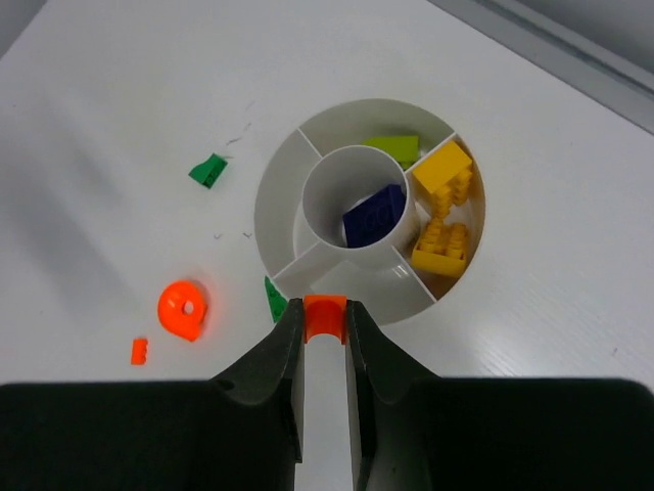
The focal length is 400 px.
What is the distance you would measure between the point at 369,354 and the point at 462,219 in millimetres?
215

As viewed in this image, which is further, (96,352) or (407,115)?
(96,352)

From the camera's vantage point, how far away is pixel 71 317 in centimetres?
41.2

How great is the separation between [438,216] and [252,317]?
186 millimetres

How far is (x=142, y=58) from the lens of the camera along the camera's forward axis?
0.445 metres

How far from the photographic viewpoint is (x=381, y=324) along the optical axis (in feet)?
0.788

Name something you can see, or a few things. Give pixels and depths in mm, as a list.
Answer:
- purple brick [373,215]: 279 mm

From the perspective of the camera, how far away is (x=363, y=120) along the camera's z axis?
0.927 feet

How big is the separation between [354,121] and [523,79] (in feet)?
0.522

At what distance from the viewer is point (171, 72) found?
431 mm

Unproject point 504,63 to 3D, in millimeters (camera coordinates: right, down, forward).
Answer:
(143, -157, 336)

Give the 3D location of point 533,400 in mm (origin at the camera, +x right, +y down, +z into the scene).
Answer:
(16, 12, 33)

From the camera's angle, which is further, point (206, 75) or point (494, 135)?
point (206, 75)

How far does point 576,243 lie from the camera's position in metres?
0.300

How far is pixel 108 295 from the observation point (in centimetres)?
40.4

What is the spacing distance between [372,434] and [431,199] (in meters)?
0.214

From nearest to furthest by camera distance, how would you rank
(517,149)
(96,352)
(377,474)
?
(377,474), (517,149), (96,352)

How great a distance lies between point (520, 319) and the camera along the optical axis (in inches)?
11.88
